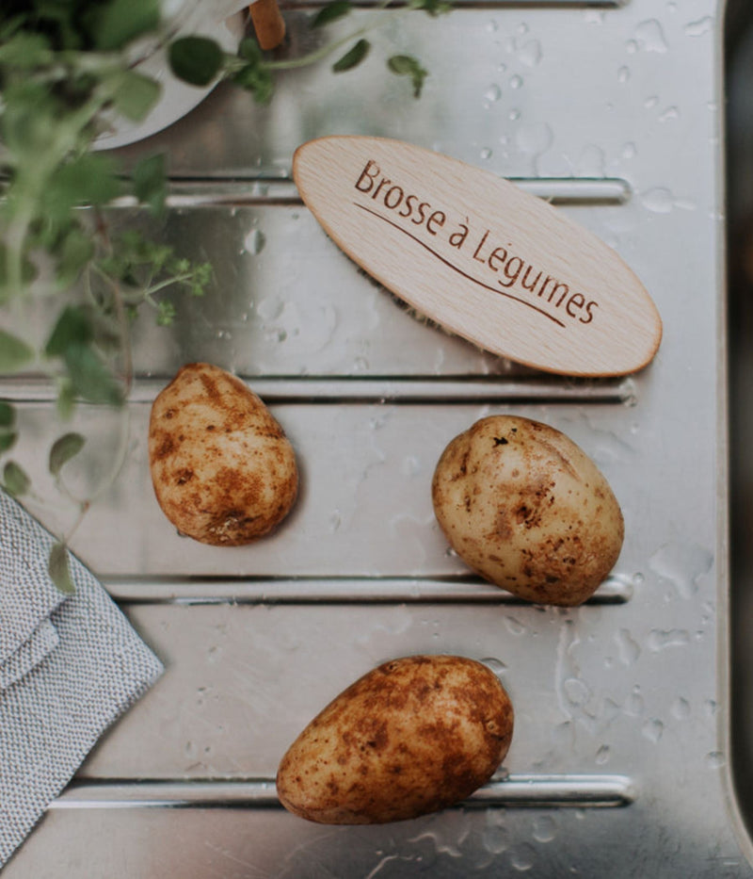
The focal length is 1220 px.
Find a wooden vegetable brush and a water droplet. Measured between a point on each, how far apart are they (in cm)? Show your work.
Wooden vegetable brush: pixel (479, 255), depth ≈ 42.3 cm
Water droplet: pixel (681, 566), depth ≈ 42.9 cm
Offset across the image ≈ 13.0 cm
Depth offset = 42.9 − 42.3 = 0.6 cm
Total distance = √(offset across the image² + depth offset²) = √(13.0² + 0.6²) = 13.0 cm
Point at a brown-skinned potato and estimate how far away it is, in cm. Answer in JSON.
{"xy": [399, 742], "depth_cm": 38.8}
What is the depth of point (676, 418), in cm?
43.4
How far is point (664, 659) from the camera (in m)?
0.427
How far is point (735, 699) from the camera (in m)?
0.432
